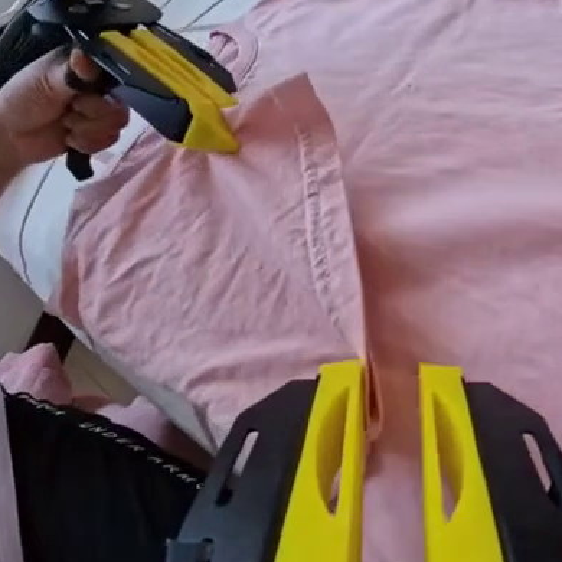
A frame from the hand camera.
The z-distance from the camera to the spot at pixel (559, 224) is 17.8 cm.
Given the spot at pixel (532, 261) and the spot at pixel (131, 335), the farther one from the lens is the spot at pixel (131, 335).
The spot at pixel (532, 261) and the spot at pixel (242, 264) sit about 16.2 cm from each other.
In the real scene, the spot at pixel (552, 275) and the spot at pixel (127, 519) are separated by 34.1 cm, point to point.
